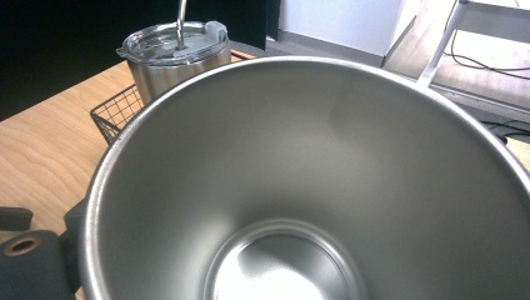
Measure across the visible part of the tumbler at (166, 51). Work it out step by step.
Real size ≈ 8.4 cm
Edges: (131, 70), (220, 24)
Apparent size = √((220 - 131)² + (70 - 24)²) = 100 px
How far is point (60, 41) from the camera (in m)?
0.761
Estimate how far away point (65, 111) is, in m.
0.435
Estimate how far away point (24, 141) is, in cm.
38.8
